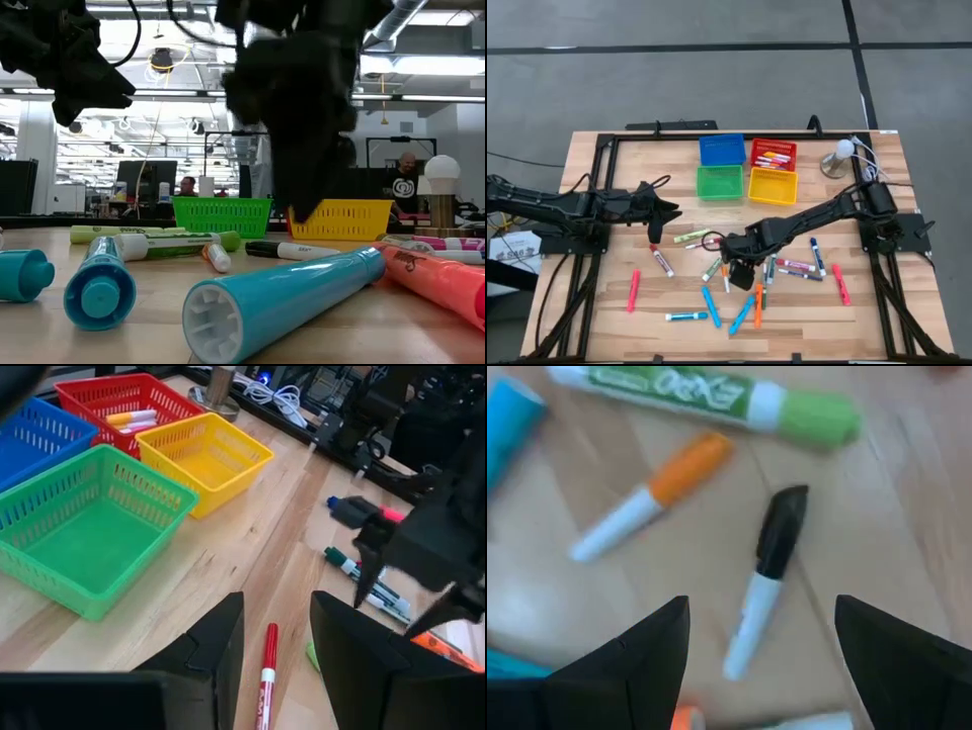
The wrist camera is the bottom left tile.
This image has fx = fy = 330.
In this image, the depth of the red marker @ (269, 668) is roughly 276 millimetres.
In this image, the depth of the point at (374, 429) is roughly 603 millimetres.
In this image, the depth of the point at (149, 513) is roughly 347 millimetres.
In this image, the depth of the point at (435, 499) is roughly 233 millimetres.
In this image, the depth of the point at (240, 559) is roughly 368 millimetres.
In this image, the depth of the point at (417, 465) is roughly 2214 millimetres.
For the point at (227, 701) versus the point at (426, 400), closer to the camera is the point at (227, 701).
